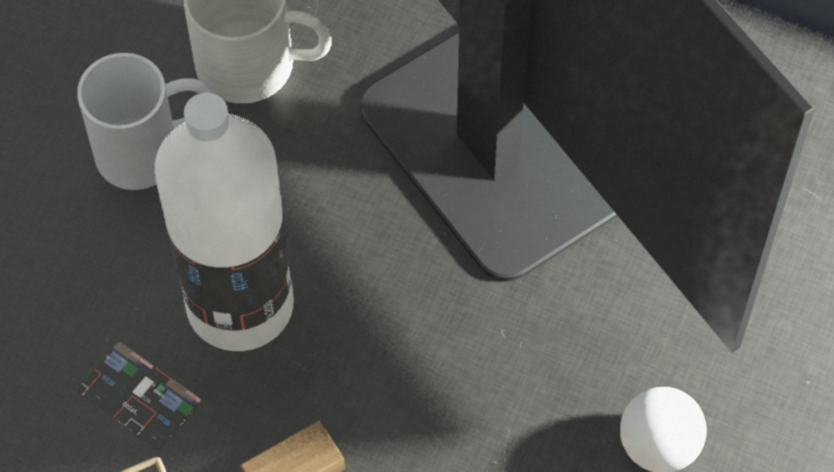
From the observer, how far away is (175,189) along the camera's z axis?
1.579 meters

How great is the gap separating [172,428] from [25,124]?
1.021 ft

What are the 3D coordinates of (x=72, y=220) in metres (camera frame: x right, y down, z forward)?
(-0.287, -0.013, 1.844)

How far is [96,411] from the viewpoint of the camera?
69.56 inches

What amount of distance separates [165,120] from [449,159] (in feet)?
0.790

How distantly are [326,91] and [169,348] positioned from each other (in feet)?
0.884

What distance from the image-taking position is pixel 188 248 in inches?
64.52

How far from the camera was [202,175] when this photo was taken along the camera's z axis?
156.1 cm

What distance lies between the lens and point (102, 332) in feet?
5.898

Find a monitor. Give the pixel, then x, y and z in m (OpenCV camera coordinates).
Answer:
[623, 120], at (0.149, -0.084, 1.604)

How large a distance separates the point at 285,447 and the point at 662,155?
1.265 feet

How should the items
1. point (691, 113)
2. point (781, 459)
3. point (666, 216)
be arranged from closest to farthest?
1. point (691, 113)
2. point (666, 216)
3. point (781, 459)

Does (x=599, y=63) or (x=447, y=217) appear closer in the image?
(x=599, y=63)

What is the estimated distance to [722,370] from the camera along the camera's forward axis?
1.781 m

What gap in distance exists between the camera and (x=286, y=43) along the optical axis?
1864 mm

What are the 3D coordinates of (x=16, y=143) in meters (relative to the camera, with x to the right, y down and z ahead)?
(-0.340, -0.079, 1.878)

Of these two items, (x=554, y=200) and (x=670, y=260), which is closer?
(x=670, y=260)

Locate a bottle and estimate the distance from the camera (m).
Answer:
(225,225), 1.593 m

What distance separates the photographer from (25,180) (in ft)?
6.107
